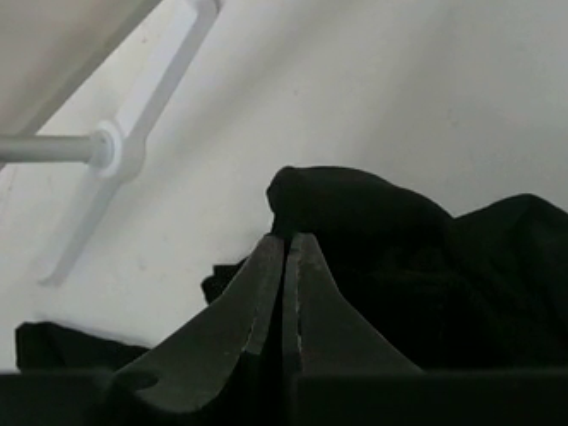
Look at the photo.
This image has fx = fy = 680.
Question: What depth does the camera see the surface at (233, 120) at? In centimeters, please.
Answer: 53.6 centimeters

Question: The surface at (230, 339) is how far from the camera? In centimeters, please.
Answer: 9.0 centimeters

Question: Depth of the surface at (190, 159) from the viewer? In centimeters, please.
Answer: 57.5 centimeters

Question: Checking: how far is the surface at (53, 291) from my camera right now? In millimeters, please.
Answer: 738 millimeters

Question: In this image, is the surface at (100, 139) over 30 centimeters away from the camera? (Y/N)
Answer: Y

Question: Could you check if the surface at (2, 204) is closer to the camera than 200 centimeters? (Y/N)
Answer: Y

